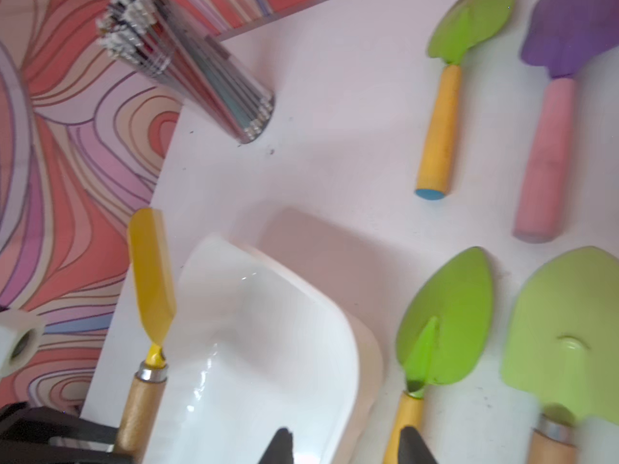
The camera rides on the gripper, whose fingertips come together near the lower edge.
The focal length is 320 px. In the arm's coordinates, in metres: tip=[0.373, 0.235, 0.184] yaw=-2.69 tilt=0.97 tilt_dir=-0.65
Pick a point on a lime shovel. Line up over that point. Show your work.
Lime shovel: at (443, 329)
Spot straight below the gripper: (477, 417)
Offset right in the picture ≈ -0.010 m
Offset up in the picture ≈ 0.054 m
Picture right, in the arm's axes = (cos(yaw), sin(yaw)) = (cos(-2.69), sin(-2.69)) = (-0.900, -0.436)
Picture up, in the arm's axes = (-sin(yaw), cos(yaw)) = (0.436, -0.900)
Move = offset right * picture right + offset up * picture up = -0.010 * (-0.900, -0.436) + 0.054 * (0.436, -0.900) = (0.033, -0.044) m
Target = tip + move = (0.373, 0.235) + (0.033, -0.044) = (0.406, 0.191) m
Distance to move = sqrt(0.033^2 + (-0.044)^2) = 0.055 m
Lined up before the move (within 0.02 m)? 0.055 >= 0.02, so no
